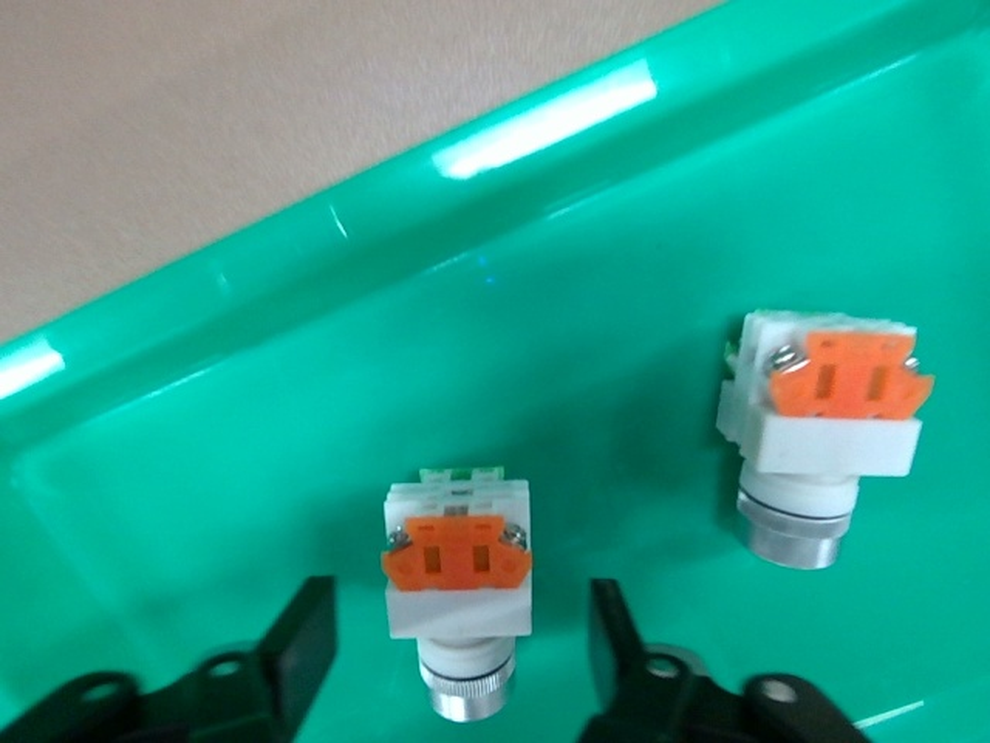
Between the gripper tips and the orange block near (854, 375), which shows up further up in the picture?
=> The orange block near (854, 375).
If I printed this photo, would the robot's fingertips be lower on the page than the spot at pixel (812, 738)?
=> No.
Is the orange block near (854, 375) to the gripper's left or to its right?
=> Right.
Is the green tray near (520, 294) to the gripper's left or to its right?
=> Right.
